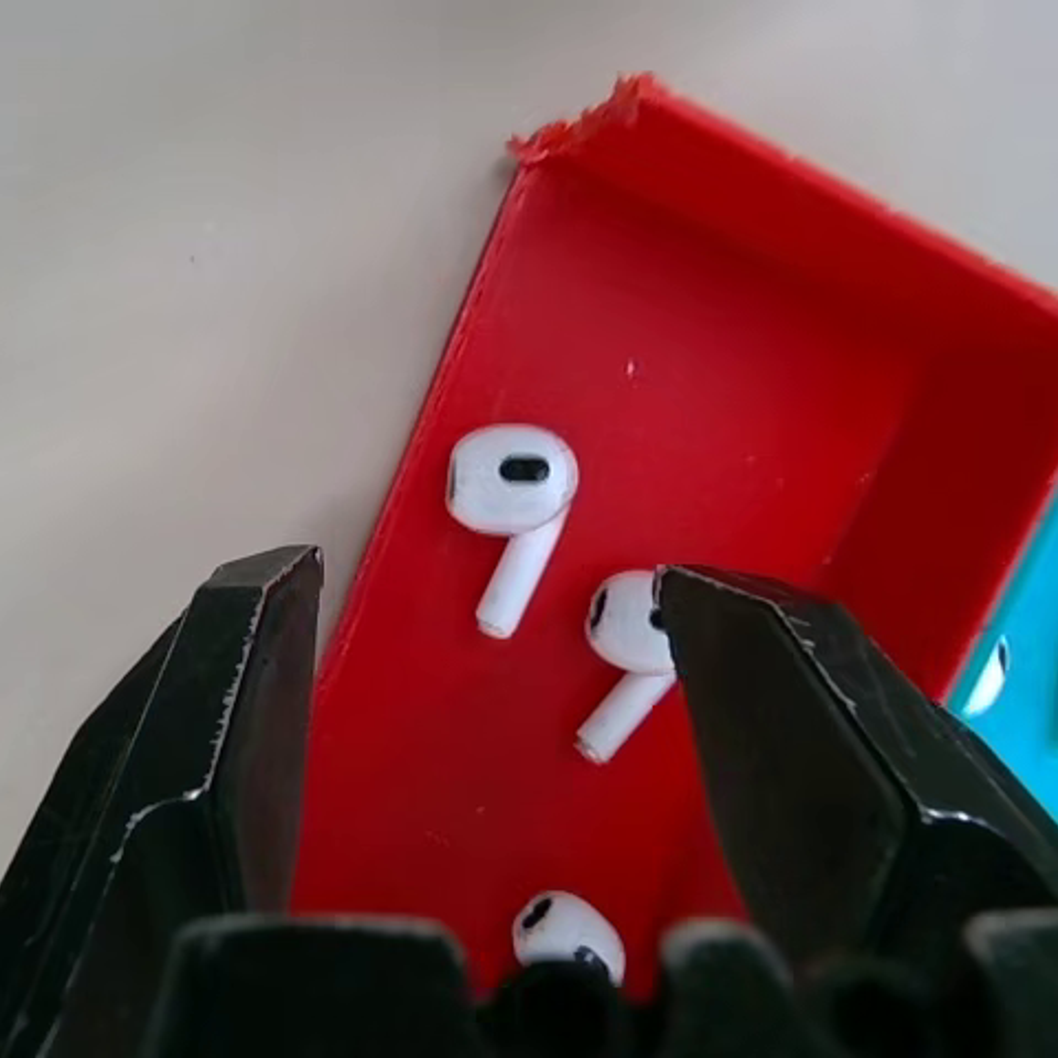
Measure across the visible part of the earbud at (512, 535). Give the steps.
Actual size ≈ 3.0 cm
Edges: (512, 426), (512, 633)
Apparent size = 633 - 426 = 207 px
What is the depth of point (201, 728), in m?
0.065
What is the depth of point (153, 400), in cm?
11.7
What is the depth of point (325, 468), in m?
0.121
